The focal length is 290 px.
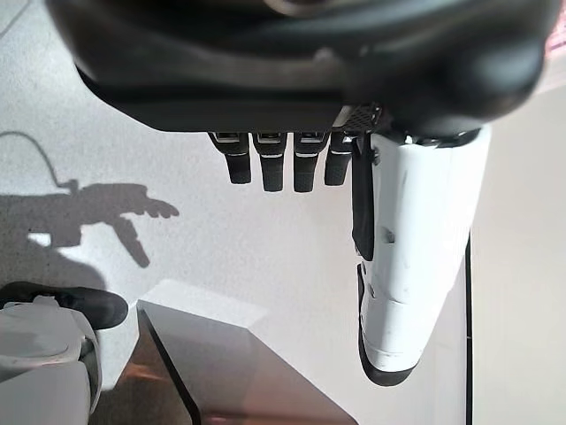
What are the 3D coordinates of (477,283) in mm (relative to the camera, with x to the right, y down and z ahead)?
(1050, 419, 1592)

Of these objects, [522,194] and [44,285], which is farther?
[522,194]

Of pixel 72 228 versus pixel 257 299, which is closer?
pixel 72 228

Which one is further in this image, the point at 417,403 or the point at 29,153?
the point at 417,403

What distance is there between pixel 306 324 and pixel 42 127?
753 millimetres

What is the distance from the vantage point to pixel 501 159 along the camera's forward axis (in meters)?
1.668

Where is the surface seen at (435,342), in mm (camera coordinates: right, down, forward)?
(688, 627, 1340)

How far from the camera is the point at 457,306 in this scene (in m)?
1.560

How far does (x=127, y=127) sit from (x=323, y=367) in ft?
2.667

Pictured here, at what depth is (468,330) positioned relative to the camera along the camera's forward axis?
1558 mm

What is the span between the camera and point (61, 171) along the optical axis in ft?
1.646

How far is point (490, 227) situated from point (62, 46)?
1.948 metres

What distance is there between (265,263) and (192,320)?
0.811 feet

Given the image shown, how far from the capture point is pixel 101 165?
0.541 m

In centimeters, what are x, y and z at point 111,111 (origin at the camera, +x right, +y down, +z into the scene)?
(-35.1, -19.3, 56.6)

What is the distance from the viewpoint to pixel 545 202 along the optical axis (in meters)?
1.409

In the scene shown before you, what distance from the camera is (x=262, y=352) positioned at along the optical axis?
54.0 centimetres

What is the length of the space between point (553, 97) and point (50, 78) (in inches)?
84.49

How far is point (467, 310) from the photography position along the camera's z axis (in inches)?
63.13

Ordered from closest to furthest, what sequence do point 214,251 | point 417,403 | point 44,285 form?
point 44,285 → point 214,251 → point 417,403

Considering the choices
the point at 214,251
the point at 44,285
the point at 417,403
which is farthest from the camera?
the point at 417,403

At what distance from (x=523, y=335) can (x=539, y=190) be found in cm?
71.8

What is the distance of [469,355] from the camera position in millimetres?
1512
